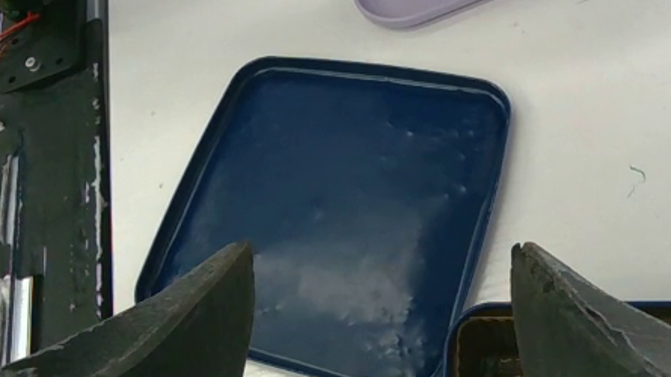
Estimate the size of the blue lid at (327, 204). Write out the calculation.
True span ≈ 19.0 cm
Opposite edges: (281, 365), (367, 65)
Span in pixels = √((367 - 281)² + (365 - 65)²) = 312 px
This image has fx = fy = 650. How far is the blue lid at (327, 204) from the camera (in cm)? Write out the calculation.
Distance = focal length × true span / span in pixels = 650 × 19.0 / 312 = 39.6 cm
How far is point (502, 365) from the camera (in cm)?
28.7
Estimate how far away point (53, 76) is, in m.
0.477
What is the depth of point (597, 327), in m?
0.094
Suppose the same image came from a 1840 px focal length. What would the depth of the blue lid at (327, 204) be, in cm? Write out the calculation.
Distance = focal length × true span / span in pixels = 1840 × 19.0 / 312 = 112.1 cm
